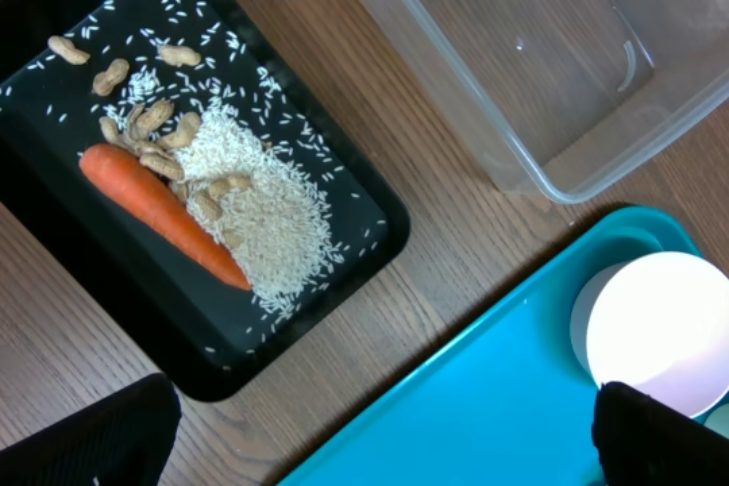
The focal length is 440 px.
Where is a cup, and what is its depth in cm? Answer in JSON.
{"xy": [658, 323], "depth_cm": 33.2}
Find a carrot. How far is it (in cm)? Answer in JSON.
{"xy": [123, 180], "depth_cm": 28.0}
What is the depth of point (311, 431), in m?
0.328
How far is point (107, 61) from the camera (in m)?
0.297
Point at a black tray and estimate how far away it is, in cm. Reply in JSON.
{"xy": [184, 315], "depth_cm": 31.1}
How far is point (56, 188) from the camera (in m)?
0.299
